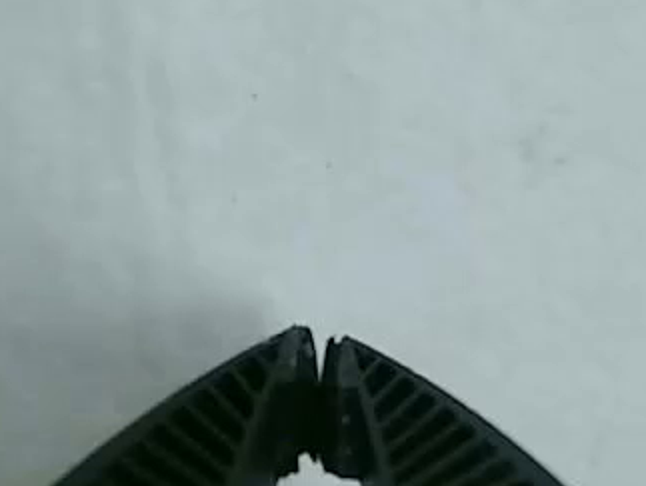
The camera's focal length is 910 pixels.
Input: I'm trying to figure out how much farther back point (643, 441) is than point (329, 273). Any idea in mm? Answer in JSON.
Output: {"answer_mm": 26}
Input: What is the depth value of point (459, 129) in mm? Answer in JSON.
Output: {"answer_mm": 164}
Input: Estimate how far from the lens point (575, 133) is. Report lengths in mm. Answer in JSON.
Output: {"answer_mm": 172}
Input: Checking: how far is point (379, 101) from my camera right now in mm? Answer in JSON.
Output: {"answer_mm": 158}
Input: Please report the distance between the lens and point (481, 67). Report lengths in mm. Answer in JSON.
Output: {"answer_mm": 164}
Input: Report the point-to-point distance between point (575, 133) and point (481, 67). Report lengths in mm. Answer in JSON.
Output: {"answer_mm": 24}
Input: Report the point-to-point distance between point (459, 129) and point (379, 101). Report lengths in mm. Answer in JSON.
Output: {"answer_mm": 17}
